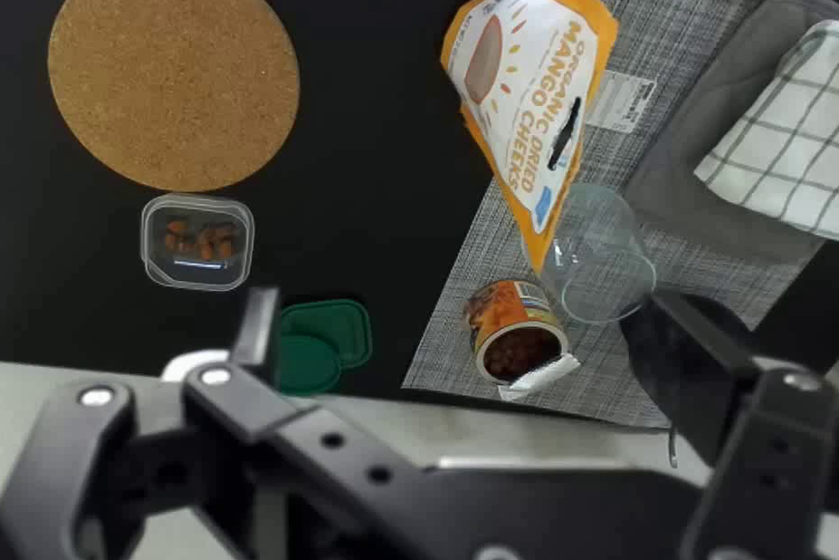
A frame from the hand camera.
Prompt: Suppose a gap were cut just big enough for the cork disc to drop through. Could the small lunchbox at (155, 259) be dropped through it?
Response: yes

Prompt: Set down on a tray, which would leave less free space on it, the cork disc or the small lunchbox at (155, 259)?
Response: the cork disc

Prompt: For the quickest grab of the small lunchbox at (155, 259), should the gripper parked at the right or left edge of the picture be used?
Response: left

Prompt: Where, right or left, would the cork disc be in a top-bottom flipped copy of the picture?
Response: left

